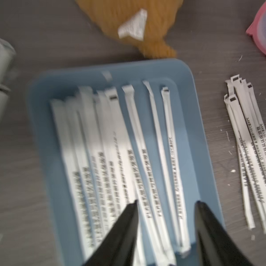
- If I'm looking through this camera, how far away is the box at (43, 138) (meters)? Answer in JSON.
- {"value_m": 0.182}
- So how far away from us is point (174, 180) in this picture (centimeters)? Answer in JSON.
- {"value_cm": 20.9}
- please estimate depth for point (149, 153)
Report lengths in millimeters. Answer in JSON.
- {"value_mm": 209}
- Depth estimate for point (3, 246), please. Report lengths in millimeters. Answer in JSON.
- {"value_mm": 200}
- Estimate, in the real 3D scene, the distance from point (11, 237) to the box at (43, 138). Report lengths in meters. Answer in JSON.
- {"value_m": 0.113}
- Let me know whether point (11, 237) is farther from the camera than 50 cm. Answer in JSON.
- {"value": false}
